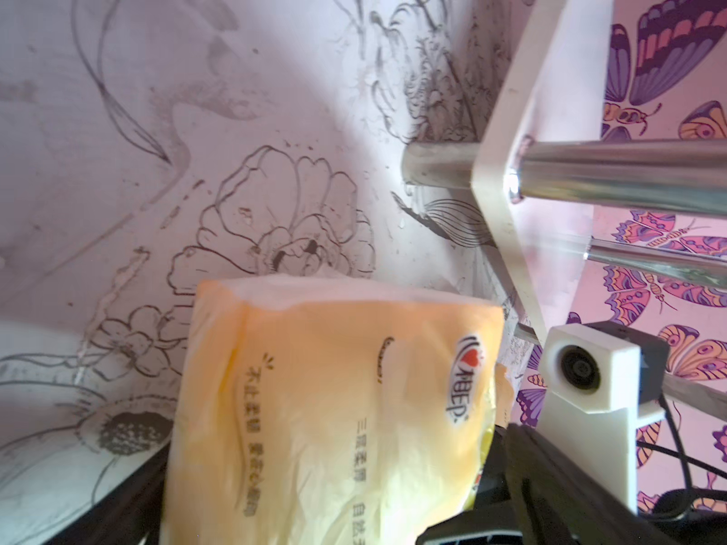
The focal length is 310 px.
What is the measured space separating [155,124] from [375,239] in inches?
4.59

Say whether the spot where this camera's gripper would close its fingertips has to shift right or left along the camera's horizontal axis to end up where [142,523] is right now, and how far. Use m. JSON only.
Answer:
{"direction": "left", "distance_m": 0.046}

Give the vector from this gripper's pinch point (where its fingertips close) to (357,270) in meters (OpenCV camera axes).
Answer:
(-0.004, -0.050, 0.081)

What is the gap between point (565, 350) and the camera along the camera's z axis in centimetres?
13.5

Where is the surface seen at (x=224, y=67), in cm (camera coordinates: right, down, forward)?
(-4.7, -6.4, 10.1)

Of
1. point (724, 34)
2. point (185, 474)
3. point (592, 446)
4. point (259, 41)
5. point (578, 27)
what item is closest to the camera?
point (185, 474)

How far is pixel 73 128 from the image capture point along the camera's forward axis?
0.257ft

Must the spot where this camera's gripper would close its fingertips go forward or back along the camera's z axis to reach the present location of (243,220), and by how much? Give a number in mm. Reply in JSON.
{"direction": "forward", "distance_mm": 22}

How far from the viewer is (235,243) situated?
0.12 meters

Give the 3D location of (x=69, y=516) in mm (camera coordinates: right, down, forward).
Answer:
(-94, 73, 98)

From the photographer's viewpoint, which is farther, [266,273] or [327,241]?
[327,241]

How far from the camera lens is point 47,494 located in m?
0.09

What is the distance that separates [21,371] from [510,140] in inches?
7.42

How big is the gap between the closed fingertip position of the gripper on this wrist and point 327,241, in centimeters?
8.8

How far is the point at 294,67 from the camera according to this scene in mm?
120

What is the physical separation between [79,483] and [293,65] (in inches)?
6.07

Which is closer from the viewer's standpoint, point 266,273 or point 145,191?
point 145,191

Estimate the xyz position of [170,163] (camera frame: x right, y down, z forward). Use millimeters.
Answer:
(-61, -32, 96)

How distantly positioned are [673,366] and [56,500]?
0.94 meters

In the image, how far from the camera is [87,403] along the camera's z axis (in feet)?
0.31

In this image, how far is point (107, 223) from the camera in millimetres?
88

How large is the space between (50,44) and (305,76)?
3.02 inches

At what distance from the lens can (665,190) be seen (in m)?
0.12

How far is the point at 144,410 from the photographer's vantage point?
0.11 meters

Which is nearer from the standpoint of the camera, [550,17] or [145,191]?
[145,191]

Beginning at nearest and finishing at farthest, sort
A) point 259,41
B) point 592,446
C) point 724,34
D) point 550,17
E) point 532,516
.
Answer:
point 532,516 < point 259,41 < point 592,446 < point 550,17 < point 724,34

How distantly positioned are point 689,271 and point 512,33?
42.4 centimetres
